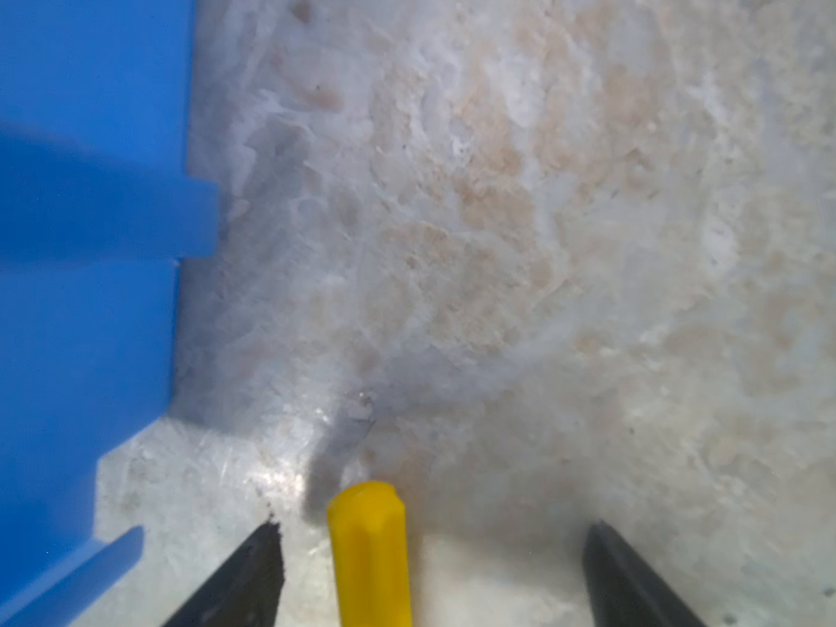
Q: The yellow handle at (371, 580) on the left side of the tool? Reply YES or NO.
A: YES
